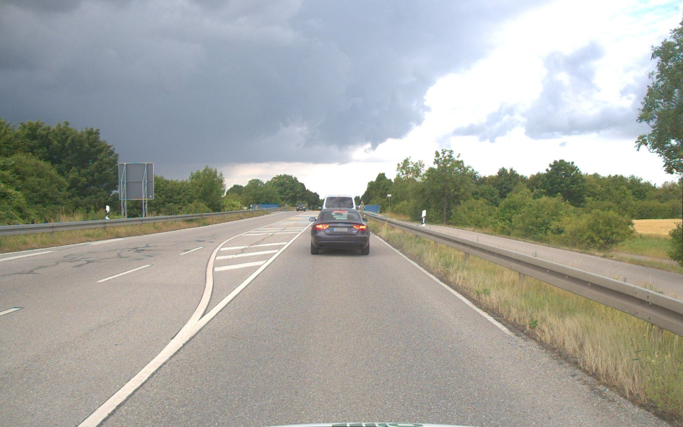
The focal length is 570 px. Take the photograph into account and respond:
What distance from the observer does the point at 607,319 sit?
6906 mm

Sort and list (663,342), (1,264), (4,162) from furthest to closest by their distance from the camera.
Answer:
(4,162) > (1,264) > (663,342)

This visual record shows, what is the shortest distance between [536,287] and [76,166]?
4616cm

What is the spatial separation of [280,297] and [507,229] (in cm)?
2461

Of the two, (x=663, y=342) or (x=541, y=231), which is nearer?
(x=663, y=342)

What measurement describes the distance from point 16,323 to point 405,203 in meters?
60.2

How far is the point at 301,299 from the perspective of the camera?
9327 mm

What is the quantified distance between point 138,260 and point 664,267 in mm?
14074

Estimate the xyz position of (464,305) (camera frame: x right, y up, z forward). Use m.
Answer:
(1.81, -1.40, 8.87)

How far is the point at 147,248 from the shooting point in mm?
19096

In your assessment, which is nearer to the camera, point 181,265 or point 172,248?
point 181,265

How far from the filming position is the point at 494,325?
747 centimetres

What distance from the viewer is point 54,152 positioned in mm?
47337

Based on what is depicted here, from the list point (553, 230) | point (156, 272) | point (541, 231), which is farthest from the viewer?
point (541, 231)

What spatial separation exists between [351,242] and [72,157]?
37.8 metres

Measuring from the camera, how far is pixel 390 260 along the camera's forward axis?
15.8m

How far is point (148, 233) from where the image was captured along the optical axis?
2745 centimetres

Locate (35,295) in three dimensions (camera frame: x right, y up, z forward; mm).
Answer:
(-5045, -1323, 9303)

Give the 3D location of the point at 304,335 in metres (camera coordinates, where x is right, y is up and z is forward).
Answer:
(-0.50, -1.41, 6.80)

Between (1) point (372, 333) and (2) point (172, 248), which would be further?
(2) point (172, 248)

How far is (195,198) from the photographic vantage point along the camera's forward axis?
5837 cm

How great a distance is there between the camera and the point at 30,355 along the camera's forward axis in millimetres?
5722

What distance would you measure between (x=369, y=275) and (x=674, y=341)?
789 cm
